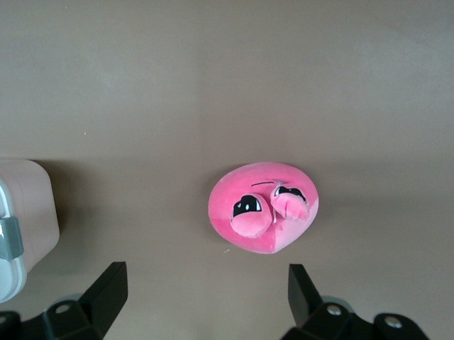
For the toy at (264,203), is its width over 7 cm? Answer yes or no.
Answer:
Yes
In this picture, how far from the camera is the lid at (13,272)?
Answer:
43.0 cm
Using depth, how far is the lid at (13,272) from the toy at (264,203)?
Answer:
41.0 cm
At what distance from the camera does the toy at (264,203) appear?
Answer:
36.7 cm
